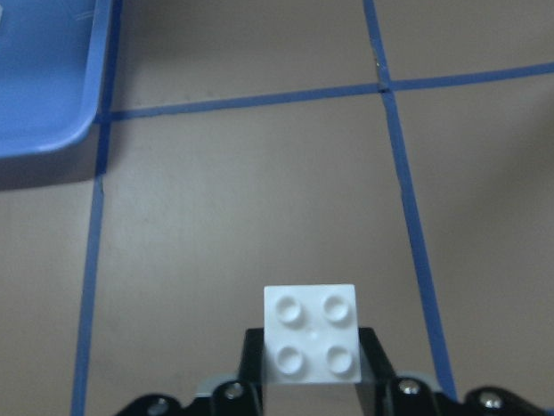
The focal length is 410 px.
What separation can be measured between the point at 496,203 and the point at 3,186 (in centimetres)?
39.7

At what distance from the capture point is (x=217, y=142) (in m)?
0.344

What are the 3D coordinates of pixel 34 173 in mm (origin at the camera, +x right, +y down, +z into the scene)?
(-208, -30, 355)

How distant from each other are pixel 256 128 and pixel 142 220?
11.9 cm

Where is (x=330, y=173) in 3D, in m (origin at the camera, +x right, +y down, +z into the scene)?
(0.042, -0.027, 0.321)

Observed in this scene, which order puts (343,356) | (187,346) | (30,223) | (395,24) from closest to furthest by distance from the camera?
(343,356) → (187,346) → (30,223) → (395,24)

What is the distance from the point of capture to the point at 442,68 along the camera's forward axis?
34.2 centimetres

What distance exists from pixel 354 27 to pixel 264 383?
12.98 inches

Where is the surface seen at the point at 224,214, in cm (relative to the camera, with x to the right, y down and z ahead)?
(-4.0, 0.5, 32.0)

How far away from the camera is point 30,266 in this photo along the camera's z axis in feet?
1.070

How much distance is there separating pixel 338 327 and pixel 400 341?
154 millimetres

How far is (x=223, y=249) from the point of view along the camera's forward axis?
31.1 centimetres

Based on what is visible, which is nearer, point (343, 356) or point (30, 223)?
point (343, 356)

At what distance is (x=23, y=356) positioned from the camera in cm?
30.2

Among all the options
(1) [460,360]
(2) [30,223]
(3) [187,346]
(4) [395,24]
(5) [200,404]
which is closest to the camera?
(5) [200,404]

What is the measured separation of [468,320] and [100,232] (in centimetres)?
27.7

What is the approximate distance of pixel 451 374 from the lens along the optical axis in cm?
26.2

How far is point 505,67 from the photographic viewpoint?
1.097 feet

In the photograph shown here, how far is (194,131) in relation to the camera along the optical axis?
350 millimetres

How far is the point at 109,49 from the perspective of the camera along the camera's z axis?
0.394m

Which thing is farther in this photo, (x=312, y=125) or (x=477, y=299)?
(x=312, y=125)

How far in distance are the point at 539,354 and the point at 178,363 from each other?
235mm

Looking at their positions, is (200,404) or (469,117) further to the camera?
(469,117)
